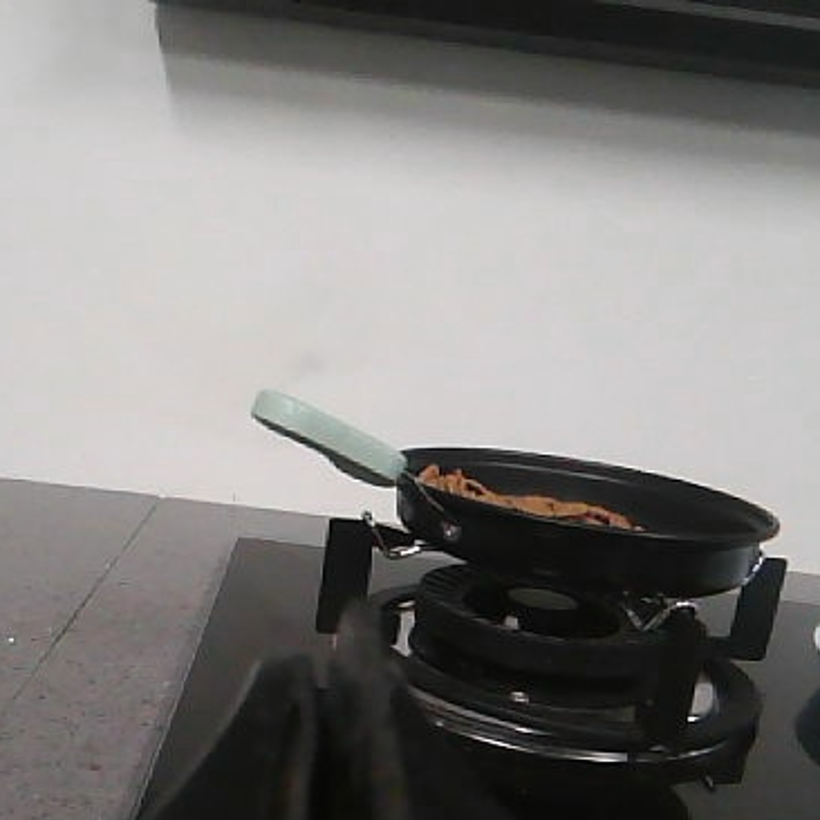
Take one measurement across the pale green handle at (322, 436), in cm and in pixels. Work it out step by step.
True span ≈ 6.0 cm
Opposite edges: (254, 402), (398, 474)
Span in the image = √((398 − 254)² + (474 − 402)²) = 161 px
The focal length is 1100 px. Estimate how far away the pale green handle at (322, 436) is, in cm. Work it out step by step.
Depth = focal length × true span / span in the image = 1100 × 6.0 / 161 = 41.0 cm
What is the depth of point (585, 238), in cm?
71.2
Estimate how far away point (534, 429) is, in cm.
74.5
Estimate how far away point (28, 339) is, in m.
0.729
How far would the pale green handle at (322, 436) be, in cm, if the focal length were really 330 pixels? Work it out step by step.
Depth = focal length × true span / span in the image = 330 × 6.0 / 161 = 12.3 cm
